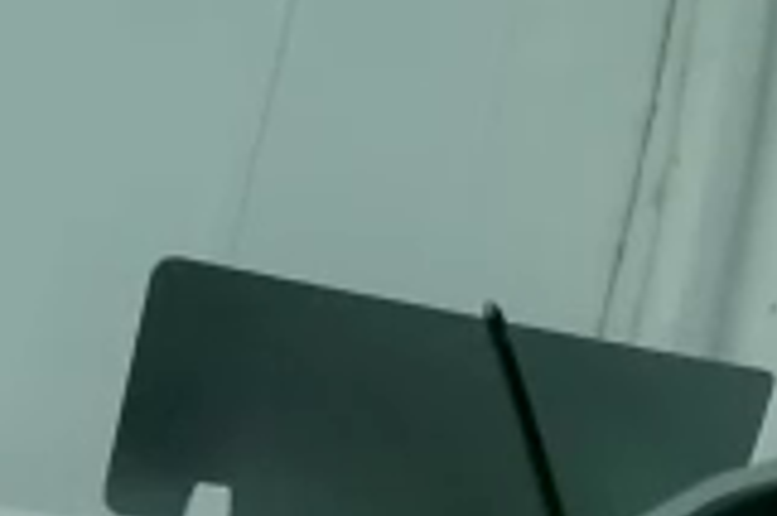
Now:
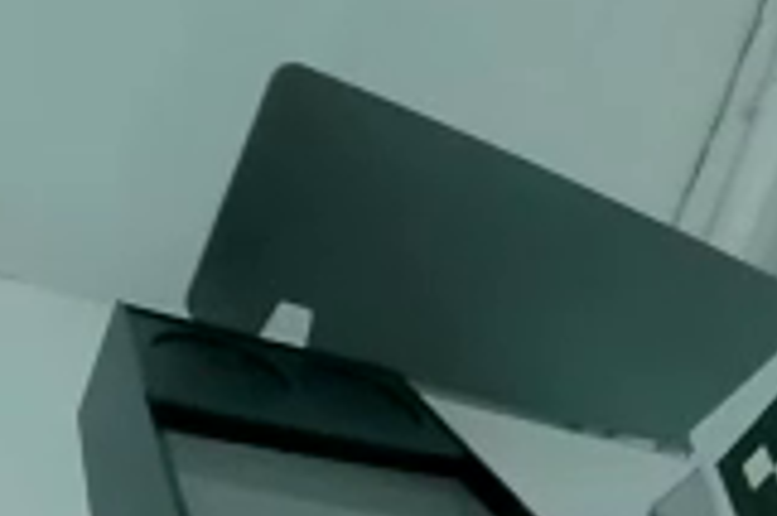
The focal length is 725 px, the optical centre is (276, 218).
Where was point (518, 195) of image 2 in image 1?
[420, 341]
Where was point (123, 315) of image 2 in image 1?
out of view
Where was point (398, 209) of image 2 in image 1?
[299, 378]
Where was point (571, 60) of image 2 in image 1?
[467, 185]
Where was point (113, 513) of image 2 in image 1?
out of view
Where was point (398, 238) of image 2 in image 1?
[304, 405]
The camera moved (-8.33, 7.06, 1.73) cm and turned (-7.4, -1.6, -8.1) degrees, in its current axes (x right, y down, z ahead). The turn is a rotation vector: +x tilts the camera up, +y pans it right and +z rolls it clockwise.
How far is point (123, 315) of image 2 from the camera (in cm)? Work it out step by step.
In image 1: out of view, so can't triangulate
Depth by eye ≈ 40.1 cm
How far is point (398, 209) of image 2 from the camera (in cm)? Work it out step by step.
In image 1: (299, 378)
Lens distortion: small
Without the rotation = (299, 378) rotated by (7.4, 1.6, 8.1) degrees = (303, 285)
Shift in x = 303 - 398 = -95 px
Pixels from centre = 303 - 276 = 27 px
Depth = (focal length × move right - pixels from centre × move ahead) / shift = (725 × (-8.33) - 27 × 1.73) / (-95) = (-6039.25 - 46.71) / (-95) = -6085.96 / (-95) = 64.1 cm
